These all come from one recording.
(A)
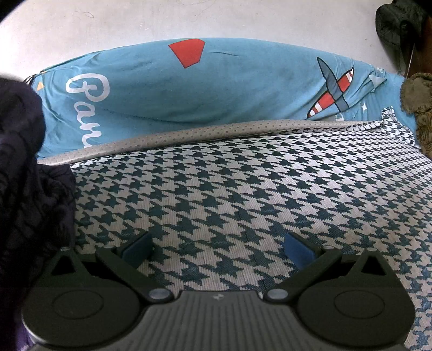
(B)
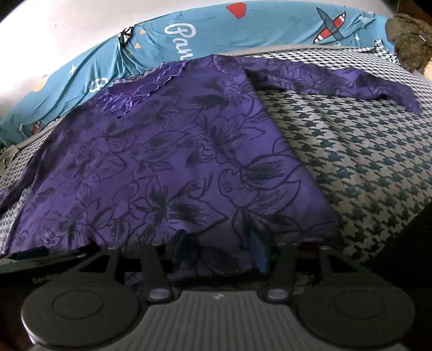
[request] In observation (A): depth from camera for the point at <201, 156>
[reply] 242mm or so.
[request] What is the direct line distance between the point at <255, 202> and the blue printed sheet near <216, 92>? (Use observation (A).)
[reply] The distance is about 195mm.
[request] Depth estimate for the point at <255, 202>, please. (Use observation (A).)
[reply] Roughly 177mm.
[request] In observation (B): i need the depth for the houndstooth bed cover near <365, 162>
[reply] Roughly 178mm.
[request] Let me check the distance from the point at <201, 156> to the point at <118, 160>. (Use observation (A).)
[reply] 113mm
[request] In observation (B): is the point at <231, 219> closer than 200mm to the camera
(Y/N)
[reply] Y
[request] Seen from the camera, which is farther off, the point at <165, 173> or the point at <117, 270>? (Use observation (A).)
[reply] The point at <165, 173>.
